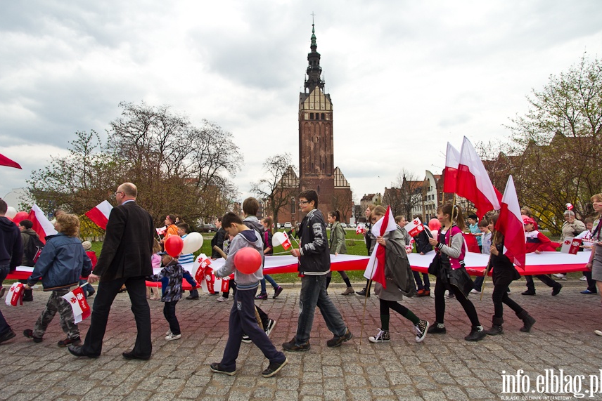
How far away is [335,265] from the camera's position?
260 inches

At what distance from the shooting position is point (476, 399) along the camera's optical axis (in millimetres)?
3298

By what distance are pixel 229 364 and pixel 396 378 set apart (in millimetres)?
1793

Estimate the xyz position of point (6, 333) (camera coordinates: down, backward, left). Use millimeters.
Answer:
(1895, -5020, 4196)

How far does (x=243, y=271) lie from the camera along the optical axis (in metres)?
3.68

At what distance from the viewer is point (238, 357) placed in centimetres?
444

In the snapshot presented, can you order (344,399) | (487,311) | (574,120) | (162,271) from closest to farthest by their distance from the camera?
(344,399), (162,271), (487,311), (574,120)

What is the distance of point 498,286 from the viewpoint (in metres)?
5.29

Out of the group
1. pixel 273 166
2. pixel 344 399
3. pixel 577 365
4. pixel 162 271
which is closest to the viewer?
pixel 344 399

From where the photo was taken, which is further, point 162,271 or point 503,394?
point 162,271

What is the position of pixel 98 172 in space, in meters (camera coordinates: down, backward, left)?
(-1.35, -17.05, 9.77)

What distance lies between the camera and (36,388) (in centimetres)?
358

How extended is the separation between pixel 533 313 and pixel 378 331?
328 centimetres

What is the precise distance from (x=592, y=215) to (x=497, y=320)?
35.9ft

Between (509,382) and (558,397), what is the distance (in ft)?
1.39

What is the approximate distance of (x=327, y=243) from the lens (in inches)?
181

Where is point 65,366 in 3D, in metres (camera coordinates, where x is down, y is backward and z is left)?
(1.96, -4.16, 2.78)

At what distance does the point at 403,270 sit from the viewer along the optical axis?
15.4 feet

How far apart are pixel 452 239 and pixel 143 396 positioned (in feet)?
14.1

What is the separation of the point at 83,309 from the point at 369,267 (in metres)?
3.96

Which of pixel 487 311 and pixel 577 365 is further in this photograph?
pixel 487 311

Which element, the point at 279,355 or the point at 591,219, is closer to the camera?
the point at 279,355

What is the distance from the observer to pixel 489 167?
24.0 meters
